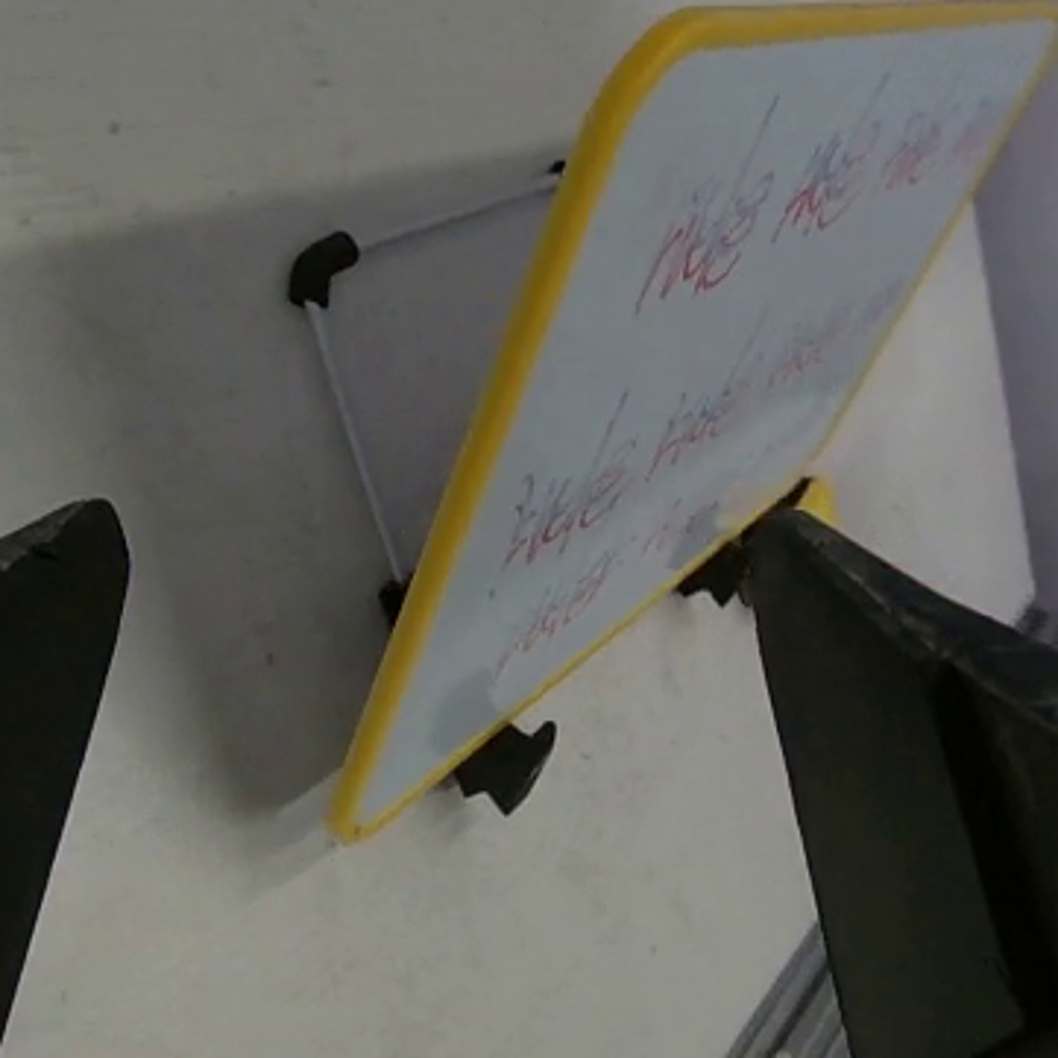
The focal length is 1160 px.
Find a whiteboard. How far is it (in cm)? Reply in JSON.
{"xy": [778, 159], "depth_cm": 24.4}
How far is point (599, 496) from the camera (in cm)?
28.3
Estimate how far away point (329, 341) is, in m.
0.325
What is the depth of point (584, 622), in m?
0.343
